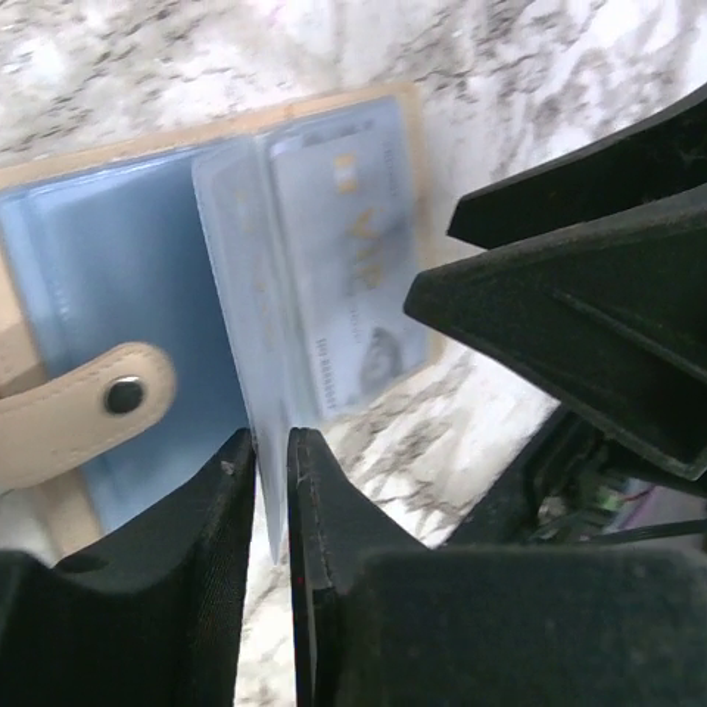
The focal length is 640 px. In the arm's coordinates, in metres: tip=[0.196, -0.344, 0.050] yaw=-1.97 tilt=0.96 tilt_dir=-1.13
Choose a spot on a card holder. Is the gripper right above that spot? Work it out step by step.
Card holder: pixel (181, 265)
Going straight down, the gripper lands at: (181, 407)
Offset right in the image ≈ 0.002 m
Offset up in the image ≈ 0.039 m
Image right, in the arm's axes = (cos(yaw), sin(yaw)) = (cos(-1.97), sin(-1.97)) = (-0.389, -0.921)
Image up, in the arm's axes = (-sin(yaw), cos(yaw)) = (0.921, -0.389)
Move = offset right × image right + offset up × image up = 0.002 × (-0.389, -0.921) + 0.039 × (0.921, -0.389) = (0.035, -0.017) m
New position = tip + move = (0.196, -0.344) + (0.035, -0.017) = (0.231, -0.361) m
Length of the move = √(0.035² + (-0.017)²) = 0.039 m
Lined up (within 0.02 m)? 0.039 ≥ 0.02, so no
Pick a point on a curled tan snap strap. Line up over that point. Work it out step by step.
Curled tan snap strap: pixel (39, 430)
Going straight down, the gripper lands at: (181, 407)
Offset right in the image ≈ -0.045 m
Offset up in the image ≈ 0.008 m (measured parallel to the ground, though from here the point appears below the landing spot)
Image right, in the arm's axes = (cos(yaw), sin(yaw)) = (cos(-1.97), sin(-1.97)) = (-0.389, -0.921)
Image up, in the arm's axes = (-sin(yaw), cos(yaw)) = (0.921, -0.389)
Move = offset right × image right + offset up × image up = -0.045 × (-0.389, -0.921) + 0.008 × (0.921, -0.389) = (0.025, 0.038) m
New position = tip + move = (0.196, -0.344) + (0.025, 0.038) = (0.221, -0.306) m
Length of the move = √(0.025² + 0.038²) = 0.045 m
Lined up before moving (within 0.02 m)? 0.045 ≥ 0.02, so no
